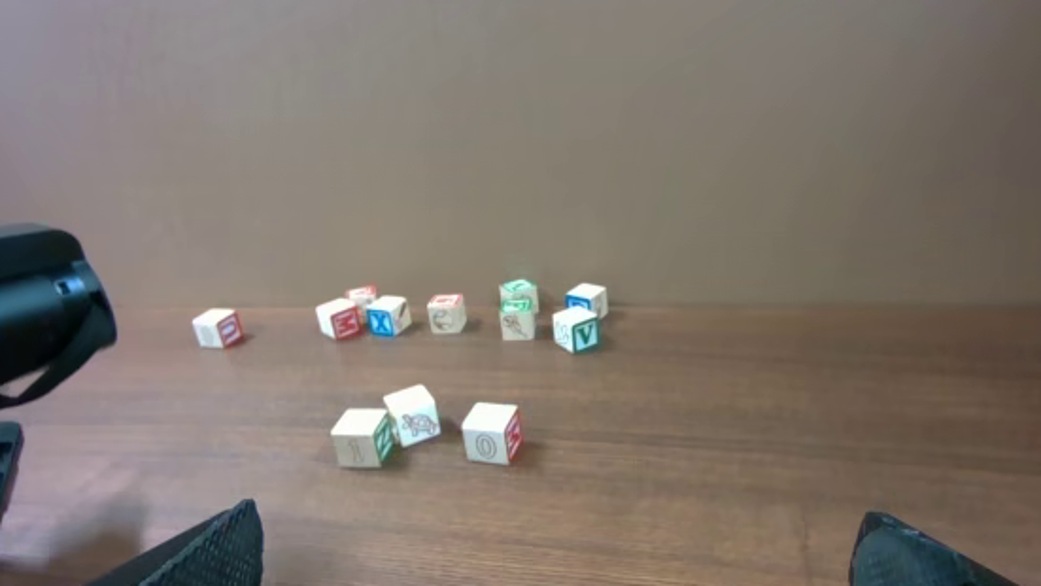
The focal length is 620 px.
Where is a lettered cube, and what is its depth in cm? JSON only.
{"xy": [409, 403], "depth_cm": 44.0}
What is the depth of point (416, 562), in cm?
34.1
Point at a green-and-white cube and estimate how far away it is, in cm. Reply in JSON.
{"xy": [577, 324], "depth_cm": 54.0}
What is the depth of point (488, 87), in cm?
56.7
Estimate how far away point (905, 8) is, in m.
0.48
